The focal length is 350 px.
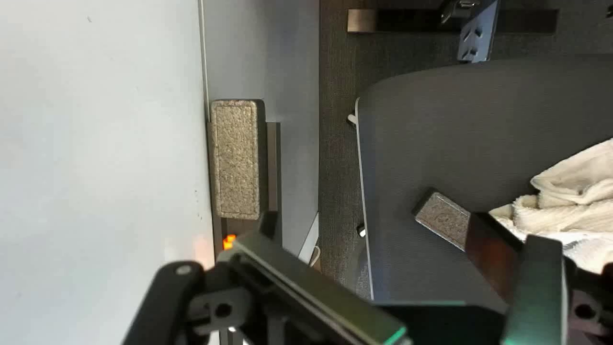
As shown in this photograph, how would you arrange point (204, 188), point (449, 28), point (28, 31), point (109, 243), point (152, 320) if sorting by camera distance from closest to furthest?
point (152, 320)
point (28, 31)
point (109, 243)
point (204, 188)
point (449, 28)

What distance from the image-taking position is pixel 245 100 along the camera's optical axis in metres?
0.360

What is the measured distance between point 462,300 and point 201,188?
431 millimetres

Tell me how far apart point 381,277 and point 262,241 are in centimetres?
49.5

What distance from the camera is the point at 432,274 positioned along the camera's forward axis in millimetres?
545

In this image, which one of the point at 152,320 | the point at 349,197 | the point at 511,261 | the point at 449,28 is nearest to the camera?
the point at 152,320

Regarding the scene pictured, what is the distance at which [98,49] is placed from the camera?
0.227 metres

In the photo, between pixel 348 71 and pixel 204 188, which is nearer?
pixel 204 188

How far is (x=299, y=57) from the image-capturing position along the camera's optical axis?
93.2 centimetres

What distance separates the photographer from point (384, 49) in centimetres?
122.3

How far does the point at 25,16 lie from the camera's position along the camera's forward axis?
0.177m

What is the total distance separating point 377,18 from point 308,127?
45.1 centimetres

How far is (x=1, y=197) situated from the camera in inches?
6.70

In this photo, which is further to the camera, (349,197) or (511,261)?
(349,197)

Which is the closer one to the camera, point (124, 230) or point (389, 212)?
point (124, 230)

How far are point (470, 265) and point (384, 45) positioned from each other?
904 millimetres

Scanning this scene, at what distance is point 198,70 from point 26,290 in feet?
0.808

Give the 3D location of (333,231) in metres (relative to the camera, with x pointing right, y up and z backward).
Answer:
(0.101, -0.232, -1.430)

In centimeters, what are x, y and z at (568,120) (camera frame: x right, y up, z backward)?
(34.4, 7.1, -46.6)

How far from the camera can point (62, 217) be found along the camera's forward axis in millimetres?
205

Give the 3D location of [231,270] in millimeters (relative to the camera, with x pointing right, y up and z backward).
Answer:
(-24, -30, -109)

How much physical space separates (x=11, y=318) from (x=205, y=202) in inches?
8.48

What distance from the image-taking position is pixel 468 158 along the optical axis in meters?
0.499
